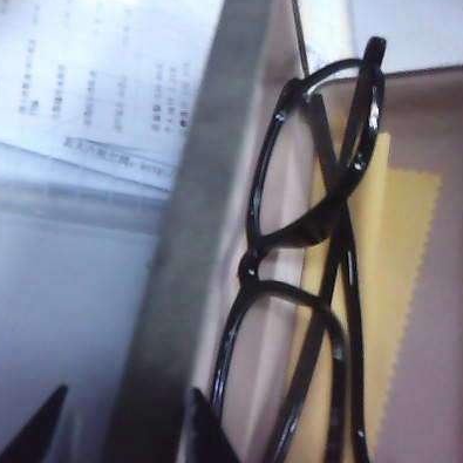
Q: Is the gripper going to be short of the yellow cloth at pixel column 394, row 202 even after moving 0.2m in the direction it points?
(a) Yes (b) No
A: (b) No
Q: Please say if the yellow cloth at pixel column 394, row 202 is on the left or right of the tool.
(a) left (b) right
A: (b) right
